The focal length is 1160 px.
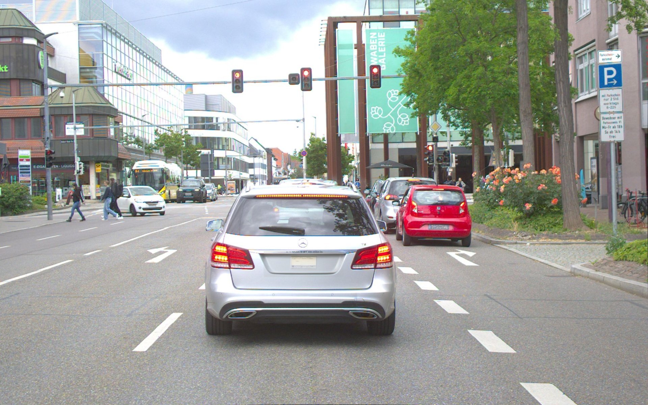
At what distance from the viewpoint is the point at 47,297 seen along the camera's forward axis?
14.8m

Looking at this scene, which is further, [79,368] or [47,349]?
[47,349]

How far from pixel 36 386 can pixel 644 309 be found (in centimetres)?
820

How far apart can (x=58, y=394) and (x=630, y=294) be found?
10.00 m

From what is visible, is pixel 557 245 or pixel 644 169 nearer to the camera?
pixel 557 245

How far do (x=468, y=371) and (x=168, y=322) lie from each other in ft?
13.8

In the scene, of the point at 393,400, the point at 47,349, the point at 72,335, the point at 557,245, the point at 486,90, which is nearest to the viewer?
the point at 393,400

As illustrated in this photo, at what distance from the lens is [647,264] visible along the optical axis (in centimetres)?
1770

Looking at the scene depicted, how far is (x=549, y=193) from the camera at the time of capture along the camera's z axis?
31.1m

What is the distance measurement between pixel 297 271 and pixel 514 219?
24.1m

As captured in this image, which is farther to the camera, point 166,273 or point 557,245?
point 557,245

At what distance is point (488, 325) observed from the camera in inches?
483

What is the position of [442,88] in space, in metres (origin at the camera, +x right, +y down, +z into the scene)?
(4.20, -3.81, 40.22)

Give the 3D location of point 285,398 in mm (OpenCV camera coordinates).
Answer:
(-249, 1371, 7983)

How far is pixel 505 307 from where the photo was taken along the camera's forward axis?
14159 mm

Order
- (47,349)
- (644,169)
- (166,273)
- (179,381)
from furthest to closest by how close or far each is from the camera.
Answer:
1. (644,169)
2. (166,273)
3. (47,349)
4. (179,381)

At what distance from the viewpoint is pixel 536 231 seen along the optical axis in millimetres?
29669

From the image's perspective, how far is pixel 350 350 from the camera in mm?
10430

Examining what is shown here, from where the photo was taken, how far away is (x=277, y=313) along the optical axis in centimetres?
1015

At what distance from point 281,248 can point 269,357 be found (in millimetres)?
958

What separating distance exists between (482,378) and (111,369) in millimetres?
2946

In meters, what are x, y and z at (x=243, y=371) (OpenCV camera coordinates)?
(-0.63, 1.37, 9.22)

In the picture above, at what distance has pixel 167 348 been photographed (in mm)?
10376
